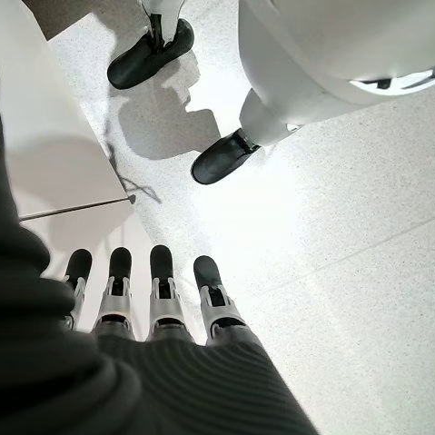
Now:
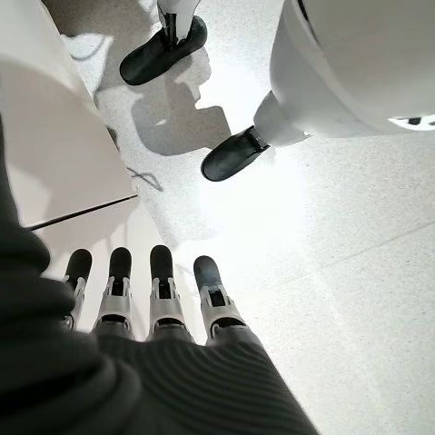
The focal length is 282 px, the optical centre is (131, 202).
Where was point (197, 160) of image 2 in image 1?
[187, 163]
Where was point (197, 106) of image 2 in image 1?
[186, 109]
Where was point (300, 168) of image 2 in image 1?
[290, 169]
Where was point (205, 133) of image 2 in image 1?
[194, 136]
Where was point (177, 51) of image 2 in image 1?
[164, 54]
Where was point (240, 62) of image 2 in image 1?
[227, 64]
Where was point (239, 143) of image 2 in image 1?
[228, 144]
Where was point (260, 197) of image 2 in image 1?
[251, 199]
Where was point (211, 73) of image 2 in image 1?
[199, 76]
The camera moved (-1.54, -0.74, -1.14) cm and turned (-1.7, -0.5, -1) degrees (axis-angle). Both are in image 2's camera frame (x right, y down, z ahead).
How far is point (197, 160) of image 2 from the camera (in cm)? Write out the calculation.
Match in image 1: (187, 163)
Lens distortion: small
Corrected for the turn = (187, 163) rotated by (1.7, 0.5, 1) degrees = (191, 155)
Disparity in x = 191 - 197 = -6 px, too small to triangulate
Depth by eye: about 58.2 cm
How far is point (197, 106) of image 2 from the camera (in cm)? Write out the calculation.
Match in image 1: (186, 109)
Lens distortion: small
Corrected for the turn = (186, 109) rotated by (1.7, 0.5, 1) degrees = (191, 100)
Disparity in x = 191 - 197 = -6 px, too small to triangulate
Depth by eye: about 57.5 cm
